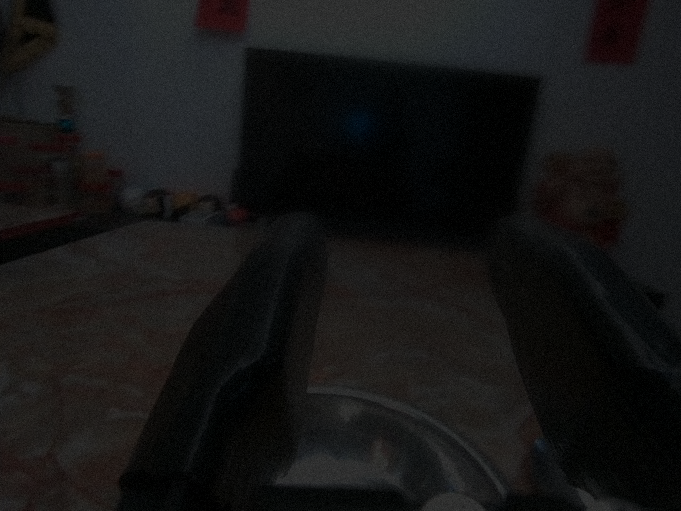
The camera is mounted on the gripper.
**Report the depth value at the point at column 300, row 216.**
9.2 cm.

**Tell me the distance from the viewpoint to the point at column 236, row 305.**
6.4 cm.

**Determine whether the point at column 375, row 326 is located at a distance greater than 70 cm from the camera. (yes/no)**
No.

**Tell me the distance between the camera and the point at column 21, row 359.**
34.6 cm.

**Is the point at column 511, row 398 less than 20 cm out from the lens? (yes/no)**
No.

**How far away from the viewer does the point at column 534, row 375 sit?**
8.0 cm.

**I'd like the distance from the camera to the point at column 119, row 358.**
35.9 cm.

